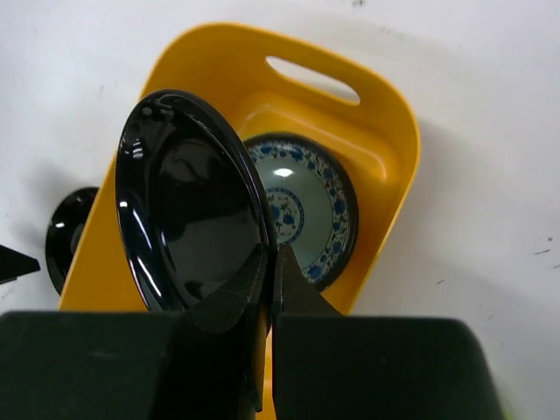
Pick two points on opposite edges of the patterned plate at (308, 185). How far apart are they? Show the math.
True span ≈ 13.1 cm
Opposite edges: (288, 133), (335, 278)
Apparent span = √((335 − 288)² + (278 − 133)²) = 152 px
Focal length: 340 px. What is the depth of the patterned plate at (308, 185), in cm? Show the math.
Distance = focal length × true span / apparent span = 340 × 13.1 / 152 = 29.3 cm
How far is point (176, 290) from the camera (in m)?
0.188
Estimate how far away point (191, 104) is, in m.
0.150
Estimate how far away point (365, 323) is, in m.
0.033
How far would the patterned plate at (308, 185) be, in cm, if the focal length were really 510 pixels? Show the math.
Distance = focal length × true span / apparent span = 510 × 13.1 / 152 = 44.0 cm
